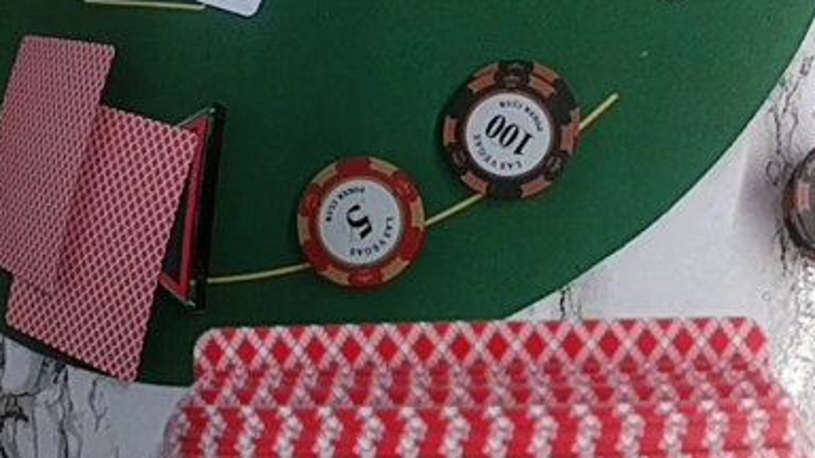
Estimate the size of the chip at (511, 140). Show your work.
Real span ~ 4.3 cm
Endpoints: (511, 62), (511, 198)
Apparent span = 198 - 62 = 136 px
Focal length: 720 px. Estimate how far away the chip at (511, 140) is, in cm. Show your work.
Distance from the camera = focal length * real span / apparent span = 720 * 4.3 / 136 = 22.8 cm
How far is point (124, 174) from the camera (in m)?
0.220
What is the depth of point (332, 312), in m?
0.229
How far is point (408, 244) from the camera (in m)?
0.216
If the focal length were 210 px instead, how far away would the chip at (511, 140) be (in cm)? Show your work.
Distance from the camera = focal length * real span / apparent span = 210 * 4.3 / 136 = 6.6 cm
